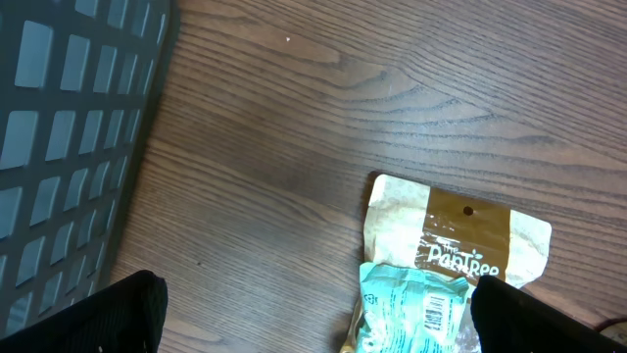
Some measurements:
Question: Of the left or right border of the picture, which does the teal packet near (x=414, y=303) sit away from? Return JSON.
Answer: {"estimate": "left"}

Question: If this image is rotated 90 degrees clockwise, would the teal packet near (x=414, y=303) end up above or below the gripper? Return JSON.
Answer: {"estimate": "below"}

